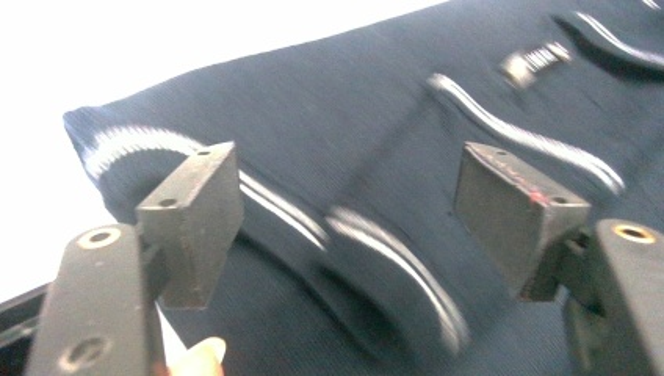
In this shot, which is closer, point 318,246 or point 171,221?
point 171,221

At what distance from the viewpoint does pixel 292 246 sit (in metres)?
0.170

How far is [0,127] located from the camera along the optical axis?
0.166 m

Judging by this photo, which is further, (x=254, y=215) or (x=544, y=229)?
(x=254, y=215)

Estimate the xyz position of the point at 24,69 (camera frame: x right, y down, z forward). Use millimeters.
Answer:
(-171, -66, 187)

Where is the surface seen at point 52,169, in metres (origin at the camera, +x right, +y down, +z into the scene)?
(-0.133, -0.009, 0.160)

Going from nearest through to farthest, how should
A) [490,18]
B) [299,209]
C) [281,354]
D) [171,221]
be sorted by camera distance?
[171,221] → [281,354] → [299,209] → [490,18]

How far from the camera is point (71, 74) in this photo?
0.626 ft

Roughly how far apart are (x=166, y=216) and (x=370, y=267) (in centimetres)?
12.0

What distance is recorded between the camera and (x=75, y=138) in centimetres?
17.1

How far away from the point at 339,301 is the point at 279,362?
0.038 m

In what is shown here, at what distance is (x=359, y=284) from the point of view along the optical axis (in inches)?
6.60

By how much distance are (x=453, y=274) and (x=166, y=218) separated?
0.153 m

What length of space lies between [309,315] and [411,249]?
2.49 inches

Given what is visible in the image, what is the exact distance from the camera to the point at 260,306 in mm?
160

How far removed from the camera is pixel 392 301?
167 mm

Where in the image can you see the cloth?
(345, 124)

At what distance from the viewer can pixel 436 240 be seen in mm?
187
